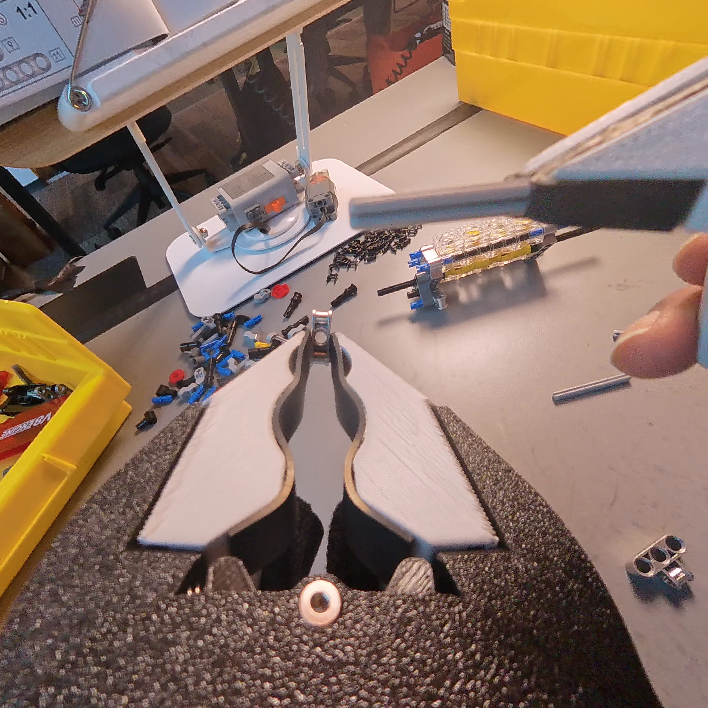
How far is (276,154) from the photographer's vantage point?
19.45 inches

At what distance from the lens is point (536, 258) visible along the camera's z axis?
0.278 metres

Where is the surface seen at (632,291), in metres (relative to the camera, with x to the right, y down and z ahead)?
(0.172, -0.038, 0.244)

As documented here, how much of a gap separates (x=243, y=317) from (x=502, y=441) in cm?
21.8

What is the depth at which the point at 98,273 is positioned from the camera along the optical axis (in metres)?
0.413

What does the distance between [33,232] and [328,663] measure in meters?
2.761

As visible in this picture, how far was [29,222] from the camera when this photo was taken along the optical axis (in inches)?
77.92

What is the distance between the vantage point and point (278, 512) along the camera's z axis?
2.63 inches

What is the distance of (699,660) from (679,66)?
33.0 centimetres

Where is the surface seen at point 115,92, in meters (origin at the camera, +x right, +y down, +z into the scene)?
(-0.137, -0.147, 0.202)

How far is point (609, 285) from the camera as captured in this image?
250 millimetres

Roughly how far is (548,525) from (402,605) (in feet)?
0.113

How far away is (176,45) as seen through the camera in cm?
21.1

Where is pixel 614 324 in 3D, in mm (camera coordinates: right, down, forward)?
(155, -17, 232)

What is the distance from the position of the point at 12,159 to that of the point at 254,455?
25.8 cm

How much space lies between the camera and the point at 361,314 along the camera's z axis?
0.924 feet

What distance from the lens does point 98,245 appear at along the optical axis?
1.958 meters
